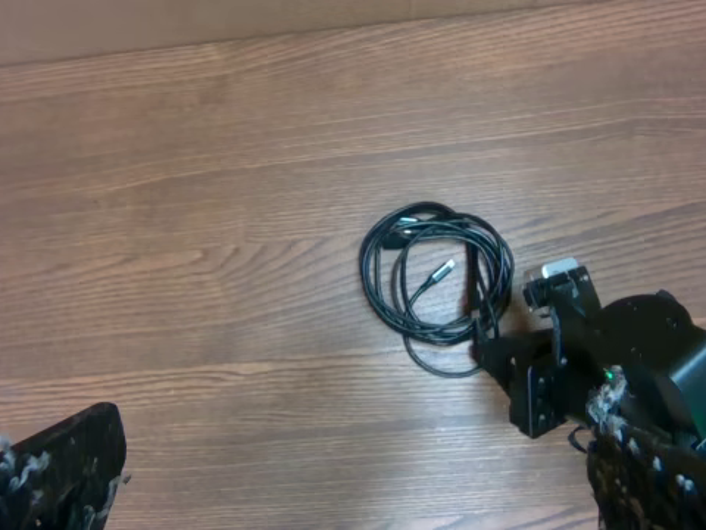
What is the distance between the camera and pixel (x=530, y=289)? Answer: 376 mm
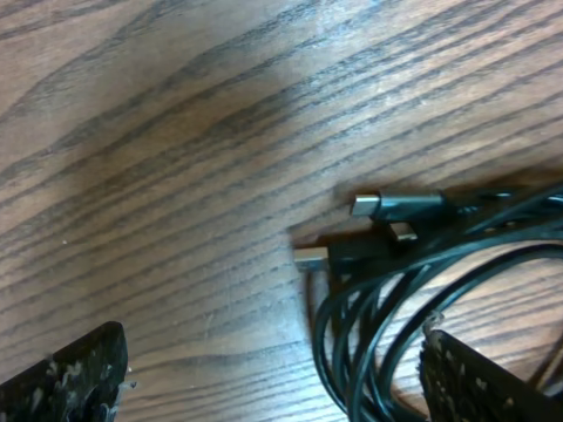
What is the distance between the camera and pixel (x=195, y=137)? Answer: 131 mm
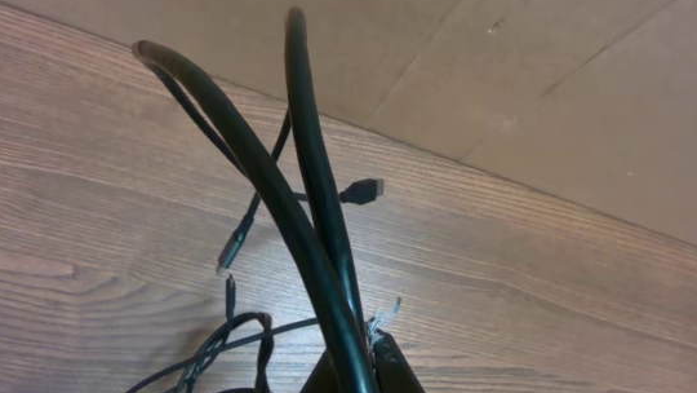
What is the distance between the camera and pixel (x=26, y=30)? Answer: 481 mm
